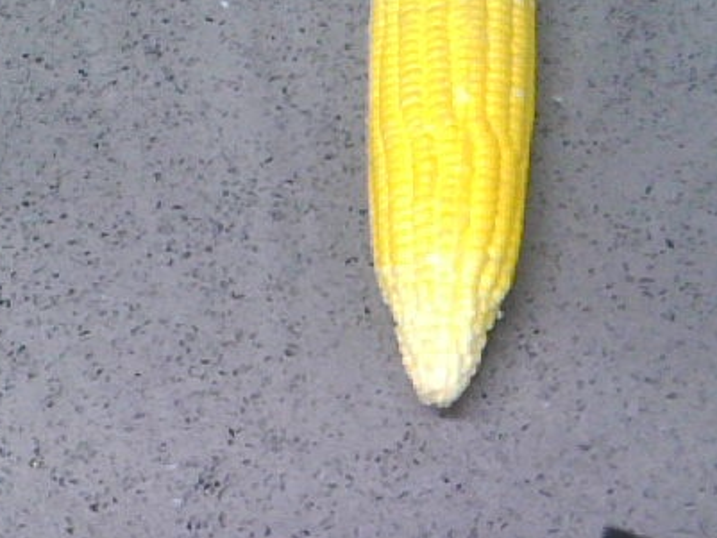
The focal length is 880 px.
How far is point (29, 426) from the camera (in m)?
0.251
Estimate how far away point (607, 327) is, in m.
0.261
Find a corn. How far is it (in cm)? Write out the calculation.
Location: (453, 43)
Edge pixels: (371, 193), (524, 193)
Span in the image = 524 - 371 = 153 px
Physical span: about 4.2 cm
Depth = focal length * physical span / span in the image = 880 * 4.2 / 153 = 24.2 cm
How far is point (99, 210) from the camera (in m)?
0.284
